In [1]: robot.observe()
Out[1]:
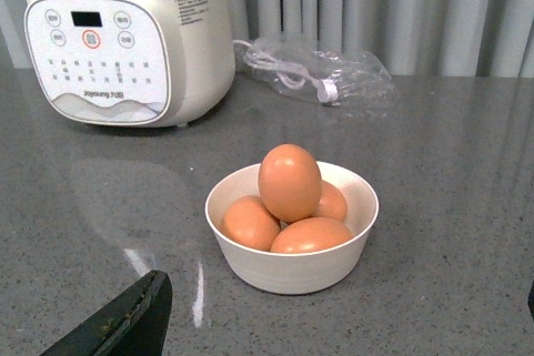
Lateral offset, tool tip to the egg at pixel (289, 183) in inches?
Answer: left 0.8
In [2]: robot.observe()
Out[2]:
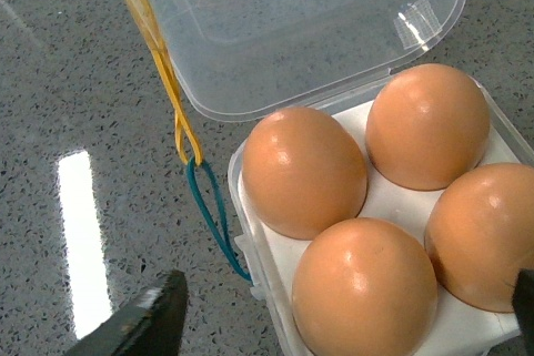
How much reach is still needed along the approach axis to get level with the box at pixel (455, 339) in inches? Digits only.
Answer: 0.4
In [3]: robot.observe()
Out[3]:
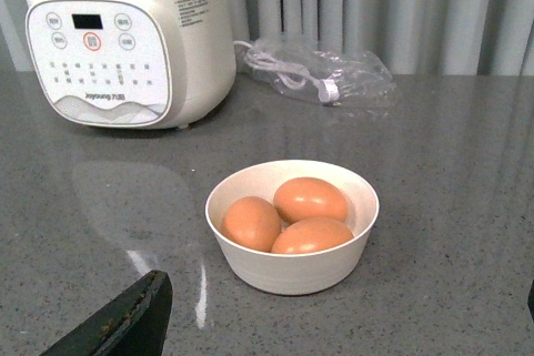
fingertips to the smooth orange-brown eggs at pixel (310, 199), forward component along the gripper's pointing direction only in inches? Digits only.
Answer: 7.9
